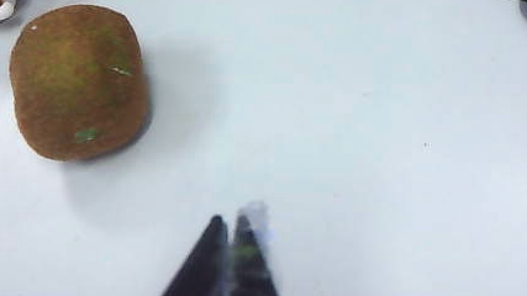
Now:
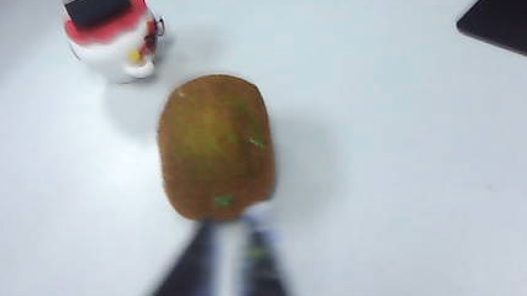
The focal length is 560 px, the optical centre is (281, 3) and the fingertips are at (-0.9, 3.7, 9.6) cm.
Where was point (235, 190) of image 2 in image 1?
[99, 122]
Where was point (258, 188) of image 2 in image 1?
[127, 119]
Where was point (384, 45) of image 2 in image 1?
out of view
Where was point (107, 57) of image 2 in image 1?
out of view
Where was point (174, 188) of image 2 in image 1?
[29, 126]
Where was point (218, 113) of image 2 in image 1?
[76, 43]
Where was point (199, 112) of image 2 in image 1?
[53, 44]
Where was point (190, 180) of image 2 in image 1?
[46, 116]
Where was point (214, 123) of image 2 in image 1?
[70, 54]
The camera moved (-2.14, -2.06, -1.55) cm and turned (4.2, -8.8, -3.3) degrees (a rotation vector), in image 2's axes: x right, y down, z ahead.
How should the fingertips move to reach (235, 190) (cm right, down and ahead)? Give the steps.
Same point in image 1: (99, 122)
Lens distortion: small
Without the rotation = (99, 122) rotated by (-4.2, 8.8, 3.3) degrees = (180, 152)
Shift in x = 180 - 235 = -55 px
Pixels from centre = 180 - 281 = -101 px
Depth = (focal length * move right - pixels from centre * move ahead) / shift = (560 * (-2.14) - (-101) * (-1.55)) / (-55) = (-1198.4 - 156.55) / (-55) = -1354.95 / (-55) = 24.6 cm
Right of the camera = (x - centre x) * depth / focal length = (235 - 281) * 24.6 / 560 = -2.0 cm
Down from the camera = (y - centre y) * depth / focal length = (190 - 3) * 24.6 / 560 = 8.2 cm
Offset = (right, down, depth) - fingertips = (-2.0, 8.2, 24.6) - (-0.9, 3.7, 9.6) = (-1.1, 4.5, 15.0) cm
Between the fingers? no
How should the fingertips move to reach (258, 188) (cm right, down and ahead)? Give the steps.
Same point in image 1: (127, 119)
Lens distortion: small
Without the rotation = (127, 119) rotated by (-4.2, 8.8, 3.3) degrees = (207, 152)
Shift in x = 207 - 258 = -51 px
Pixels from centre = 207 - 281 = -74 px
Depth = (focal length * move right - pixels from centre * move ahead) / shift = (560 * (-2.14) - (-74) * (-1.55)) / (-51) = (-1198.4 - 114.7) / (-51) = -1313.1 / (-51) = 25.7 cm
Right of the camera = (x - centre x) * depth / focal length = (258 - 281) * 25.7 / 560 = -1.1 cm
Down from the camera = (y - centre y) * depth / focal length = (188 - 3) * 25.7 / 560 = 8.5 cm
Offset = (right, down, depth) - fingertips = (-1.1, 8.5, 25.7) - (-0.9, 3.7, 9.6) = (-0.2, 4.8, 16.1) cm
Between the fingers? no
